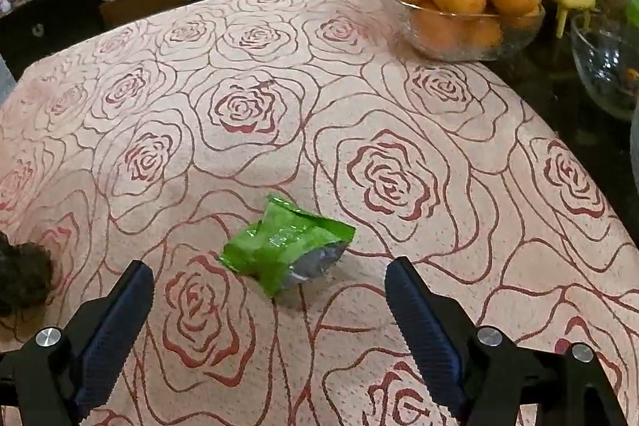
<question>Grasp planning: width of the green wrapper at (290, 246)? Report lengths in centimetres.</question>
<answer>4.9 cm</answer>
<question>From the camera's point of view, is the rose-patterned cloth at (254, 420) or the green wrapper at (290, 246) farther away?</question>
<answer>the green wrapper</answer>
